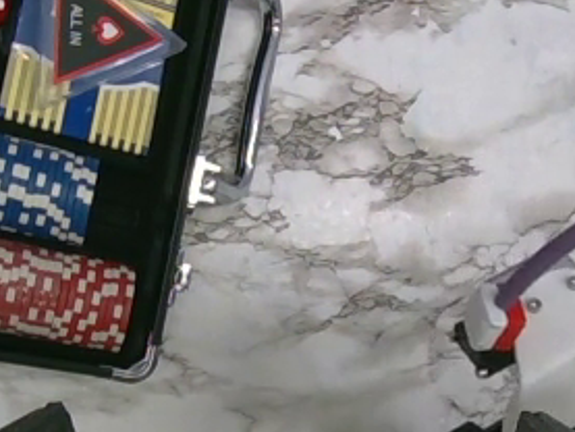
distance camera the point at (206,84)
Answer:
Close to 38.8 centimetres.
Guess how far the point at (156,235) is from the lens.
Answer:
It's about 37.3 centimetres away.
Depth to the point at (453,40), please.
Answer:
47.8 centimetres from the camera.
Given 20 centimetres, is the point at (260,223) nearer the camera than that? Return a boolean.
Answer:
False
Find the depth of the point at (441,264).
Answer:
Close to 46.3 centimetres.
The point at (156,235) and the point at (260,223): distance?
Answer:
I'd say 7.1 centimetres.
